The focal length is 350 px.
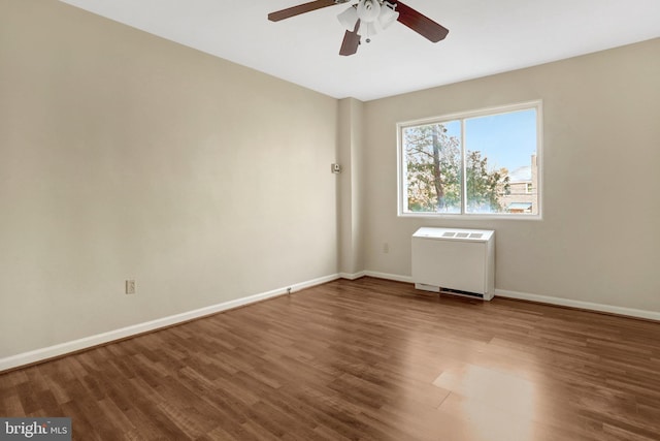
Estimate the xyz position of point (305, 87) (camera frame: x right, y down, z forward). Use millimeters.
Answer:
(-323, -1775, 4613)

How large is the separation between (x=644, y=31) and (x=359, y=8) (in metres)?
2.84

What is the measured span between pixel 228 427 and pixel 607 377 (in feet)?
7.72

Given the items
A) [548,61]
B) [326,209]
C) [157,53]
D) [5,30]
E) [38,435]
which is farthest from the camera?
[326,209]

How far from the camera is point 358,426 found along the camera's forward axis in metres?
1.77

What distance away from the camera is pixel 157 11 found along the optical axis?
9.02 ft

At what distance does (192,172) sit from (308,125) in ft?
6.10

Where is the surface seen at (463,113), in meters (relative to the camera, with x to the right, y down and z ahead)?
(1.70, -1.37, 4.41)

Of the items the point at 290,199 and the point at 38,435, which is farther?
the point at 290,199

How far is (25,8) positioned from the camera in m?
2.46

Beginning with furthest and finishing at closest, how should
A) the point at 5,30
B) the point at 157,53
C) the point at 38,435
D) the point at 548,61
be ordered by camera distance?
the point at 548,61
the point at 157,53
the point at 5,30
the point at 38,435

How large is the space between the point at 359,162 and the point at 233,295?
8.88 feet

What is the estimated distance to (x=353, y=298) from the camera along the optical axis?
13.6 ft

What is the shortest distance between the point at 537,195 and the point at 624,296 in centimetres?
129

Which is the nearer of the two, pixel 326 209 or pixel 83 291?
pixel 83 291

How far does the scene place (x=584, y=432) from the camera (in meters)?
1.71

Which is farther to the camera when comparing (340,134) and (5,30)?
(340,134)

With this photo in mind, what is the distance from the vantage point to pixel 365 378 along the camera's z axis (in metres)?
2.25

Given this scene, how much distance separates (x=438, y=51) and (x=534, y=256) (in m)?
2.49

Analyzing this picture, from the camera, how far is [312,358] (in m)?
2.55

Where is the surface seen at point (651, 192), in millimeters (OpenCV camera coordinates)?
(3056, -265, 3289)

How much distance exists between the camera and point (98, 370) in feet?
7.89

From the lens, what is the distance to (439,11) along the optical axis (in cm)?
274
